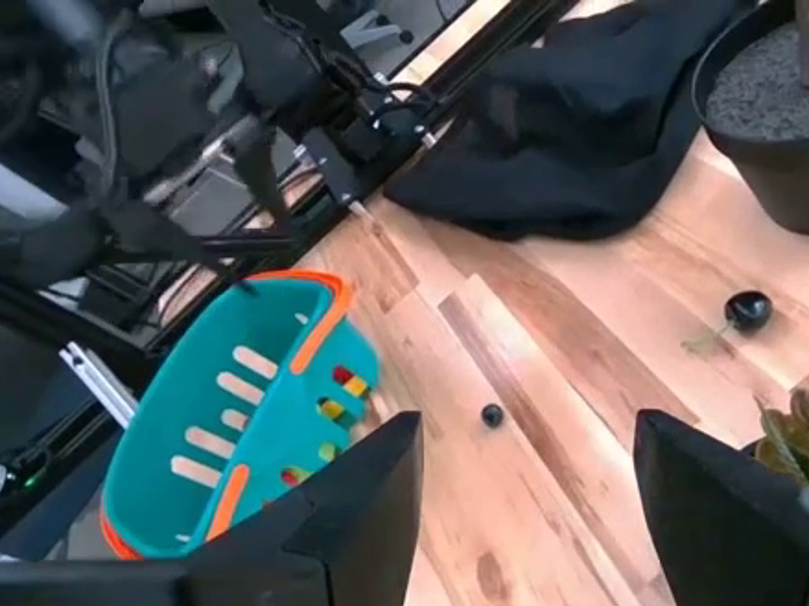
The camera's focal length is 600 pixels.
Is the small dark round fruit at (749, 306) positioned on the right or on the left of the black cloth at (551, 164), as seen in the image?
Right.

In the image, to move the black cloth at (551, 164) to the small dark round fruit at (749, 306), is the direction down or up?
Down.

